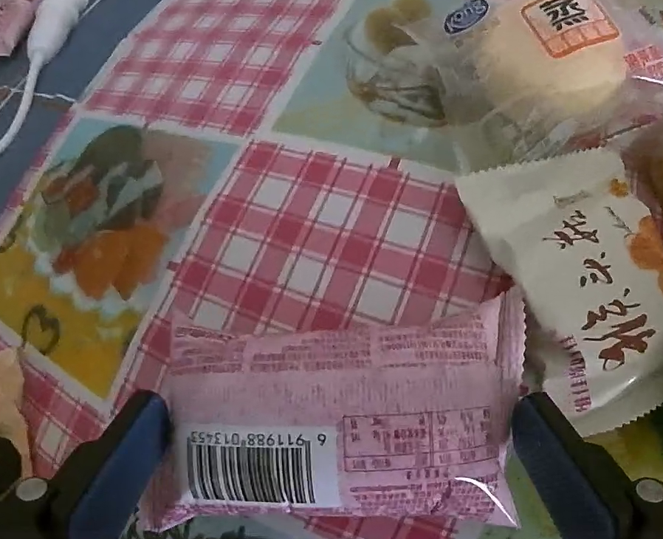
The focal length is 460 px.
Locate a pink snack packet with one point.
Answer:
(344, 418)

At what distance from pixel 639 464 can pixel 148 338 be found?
168mm

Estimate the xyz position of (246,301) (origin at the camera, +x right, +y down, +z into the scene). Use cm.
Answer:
(-2.9, 1.1, 15.0)

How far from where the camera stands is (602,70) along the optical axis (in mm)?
116

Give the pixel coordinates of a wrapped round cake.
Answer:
(543,56)

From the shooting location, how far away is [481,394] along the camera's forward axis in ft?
0.328

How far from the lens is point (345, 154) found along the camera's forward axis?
0.548 feet

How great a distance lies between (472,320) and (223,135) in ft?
0.428

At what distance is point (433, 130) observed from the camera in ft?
0.539

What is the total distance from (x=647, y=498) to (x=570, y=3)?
0.146 m

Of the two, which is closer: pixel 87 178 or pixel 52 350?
pixel 52 350

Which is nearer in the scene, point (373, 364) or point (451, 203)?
point (373, 364)

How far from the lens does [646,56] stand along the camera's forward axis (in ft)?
0.365

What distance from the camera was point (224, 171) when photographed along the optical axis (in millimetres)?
175

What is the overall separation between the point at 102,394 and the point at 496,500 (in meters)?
0.134

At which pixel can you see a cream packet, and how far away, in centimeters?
[580,277], 11.4 centimeters

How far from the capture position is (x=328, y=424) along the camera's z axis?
99 mm

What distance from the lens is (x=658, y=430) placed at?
4.17 inches

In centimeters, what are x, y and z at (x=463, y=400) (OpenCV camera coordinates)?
(3.0, 3.0, 9.9)

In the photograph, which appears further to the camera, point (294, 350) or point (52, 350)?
point (52, 350)
